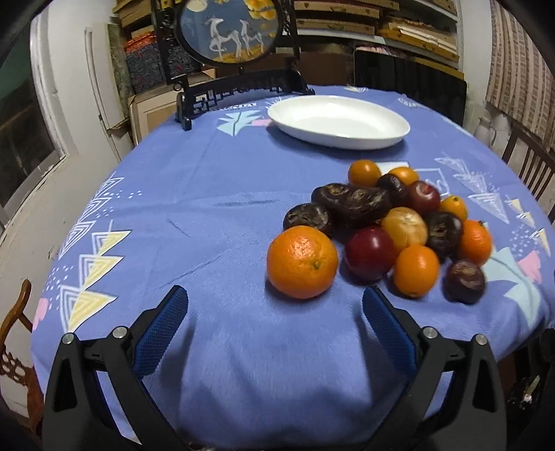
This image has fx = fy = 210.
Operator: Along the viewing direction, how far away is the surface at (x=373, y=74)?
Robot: ~110.1 cm.
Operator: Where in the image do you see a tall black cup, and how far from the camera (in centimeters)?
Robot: Tall black cup not found.
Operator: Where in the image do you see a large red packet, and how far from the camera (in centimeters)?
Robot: Not in the image.
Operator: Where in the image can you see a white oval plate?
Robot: (x=338, y=121)
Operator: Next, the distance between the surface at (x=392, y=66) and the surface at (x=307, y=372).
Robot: ~174.0 cm.
